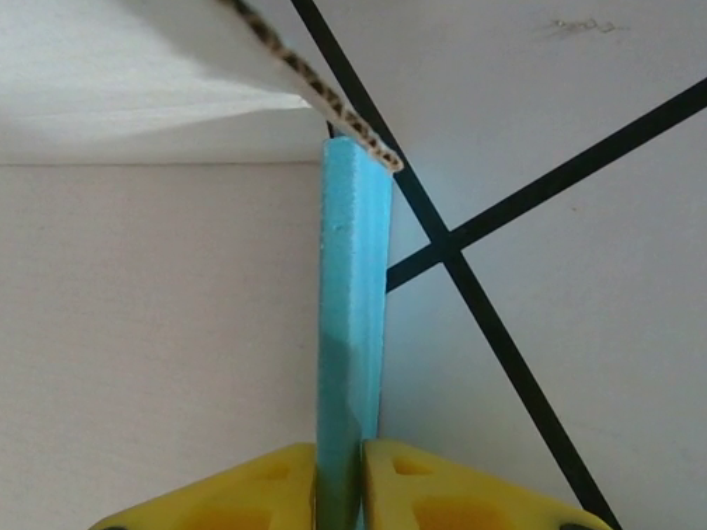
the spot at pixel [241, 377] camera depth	120 mm
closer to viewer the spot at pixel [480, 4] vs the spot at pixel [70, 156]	the spot at pixel [480, 4]
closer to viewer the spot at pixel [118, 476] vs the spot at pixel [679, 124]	the spot at pixel [679, 124]
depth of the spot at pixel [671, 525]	90 mm
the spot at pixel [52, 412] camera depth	142 mm
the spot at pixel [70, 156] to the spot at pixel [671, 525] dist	146 mm
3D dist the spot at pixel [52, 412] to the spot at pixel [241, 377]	61 mm
